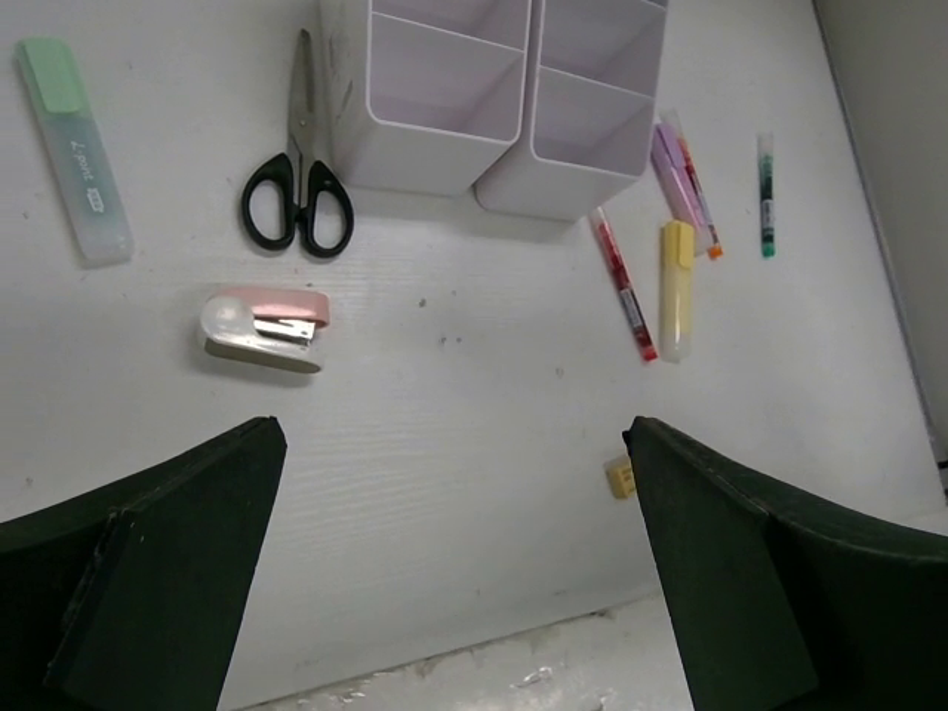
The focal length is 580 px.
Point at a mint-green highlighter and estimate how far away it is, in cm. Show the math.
Location: (48, 62)
Edges: (39, 38), (113, 263)
Apparent size = √((113 - 39)² + (263 - 38)²) = 237 px
Actual size ≈ 11.8 cm
Distance from the camera = focal length · actual size / apparent size = 580 · 11.8 / 237 = 28.9 cm
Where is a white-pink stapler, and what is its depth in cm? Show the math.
Location: (252, 325)
Edges: (202, 313), (316, 333)
Apparent size = √((316 - 202)² + (333 - 313)²) = 116 px
Actual size ≈ 5.7 cm
Distance from the camera = focal length · actual size / apparent size = 580 · 5.7 / 116 = 28.5 cm
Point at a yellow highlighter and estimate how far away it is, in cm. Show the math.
Location: (679, 233)
Edges: (676, 362), (679, 221)
Apparent size = √((679 - 676)² + (362 - 221)²) = 141 px
Actual size ≈ 11.9 cm
Distance from the camera = focal length · actual size / apparent size = 580 · 11.9 / 141 = 49.0 cm
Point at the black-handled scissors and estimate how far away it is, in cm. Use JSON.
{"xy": [301, 178], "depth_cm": 34.4}
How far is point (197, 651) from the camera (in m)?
0.105
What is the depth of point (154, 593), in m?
0.091
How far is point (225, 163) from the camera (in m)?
0.329
